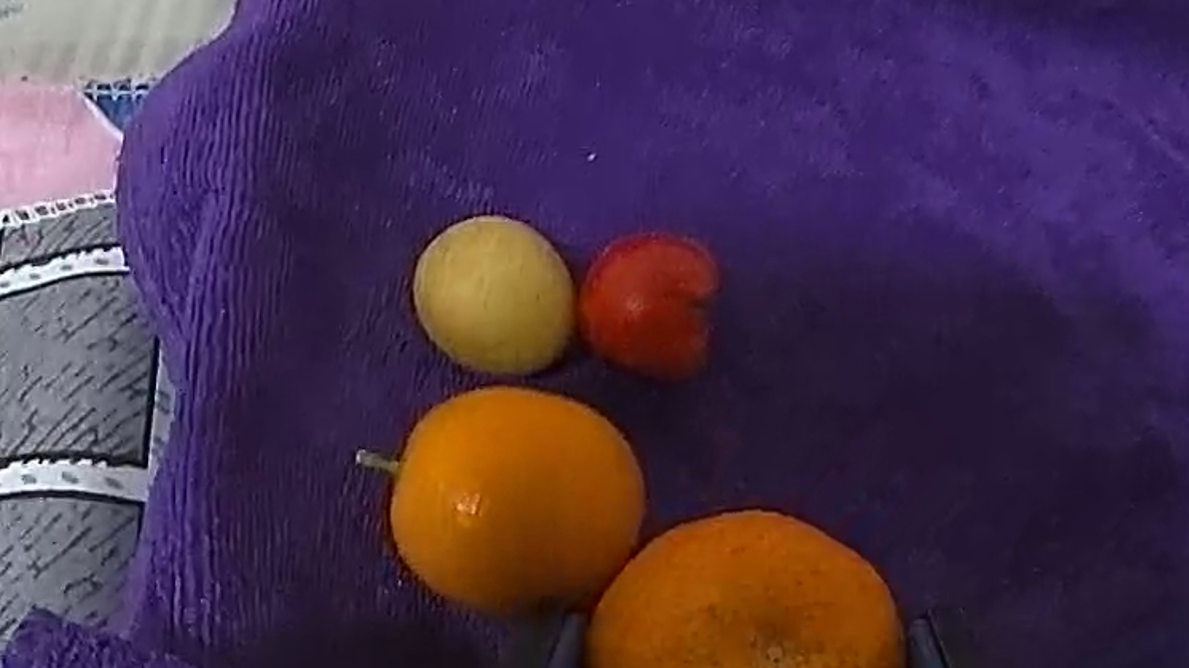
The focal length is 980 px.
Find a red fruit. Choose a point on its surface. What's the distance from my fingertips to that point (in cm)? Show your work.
Where the fingertips would meet: at (741, 643), depth ~ 13.1 cm
Red fruit: at (649, 290), depth ~ 14.5 cm
Forward = object depth - fingertip depth = 14.5 - 13.1 = 1.4 cm
Right of the fingertips ~ -1.4 cm
Down from the fingertips ~ -4.9 cm
Straight-line distance = sqrt(forward**2 + right**2 + down**2) = sqrt(1.4**2 + (-1.4)**2 + (-4.9)**2) = 5.3 cm
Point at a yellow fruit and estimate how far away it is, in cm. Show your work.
Position in the image: (490, 282)
Edges: (413, 295), (574, 295)
Apparent size = 574 - 413 = 161 px
True size ~ 2.4 cm
Distance from the camera = focal length * true size / apparent size = 980 * 2.4 / 161 = 14.6 cm
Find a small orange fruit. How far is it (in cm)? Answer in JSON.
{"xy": [746, 643], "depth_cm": 10.8}
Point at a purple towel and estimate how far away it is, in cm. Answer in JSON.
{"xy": [1039, 204], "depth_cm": 21.3}
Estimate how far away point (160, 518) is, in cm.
9.6
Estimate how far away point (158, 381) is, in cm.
13.3
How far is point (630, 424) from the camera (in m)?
0.154
